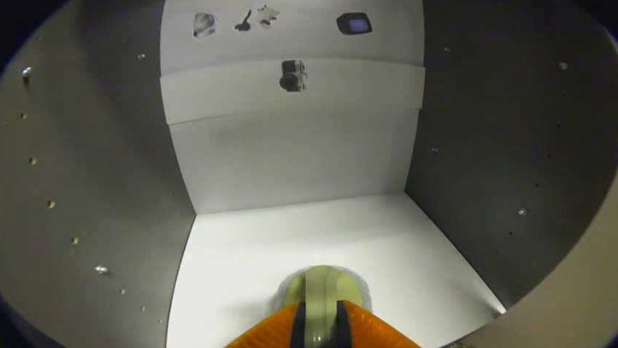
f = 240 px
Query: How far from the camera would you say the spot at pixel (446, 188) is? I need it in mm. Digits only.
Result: 271
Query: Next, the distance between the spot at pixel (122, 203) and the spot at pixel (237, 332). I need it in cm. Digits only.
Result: 16.5
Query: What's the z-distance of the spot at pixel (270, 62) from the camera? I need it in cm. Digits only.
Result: 25.9
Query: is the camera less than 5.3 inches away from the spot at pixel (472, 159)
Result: No
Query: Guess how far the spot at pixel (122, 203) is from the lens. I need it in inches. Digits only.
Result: 6.0
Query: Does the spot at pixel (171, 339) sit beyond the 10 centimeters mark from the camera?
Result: Yes
